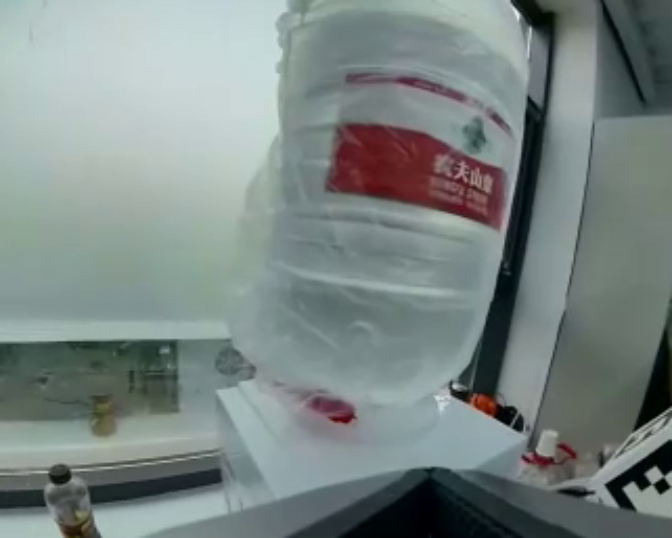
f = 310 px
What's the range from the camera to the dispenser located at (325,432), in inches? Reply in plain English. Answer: Roughly 11.3 inches.
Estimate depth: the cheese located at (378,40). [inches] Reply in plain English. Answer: The camera can't see the cheese from here.
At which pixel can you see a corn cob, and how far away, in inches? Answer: No corn cob in view, so I can't say.
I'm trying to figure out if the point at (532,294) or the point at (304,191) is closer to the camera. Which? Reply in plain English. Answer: The point at (304,191) is nearer the lens.
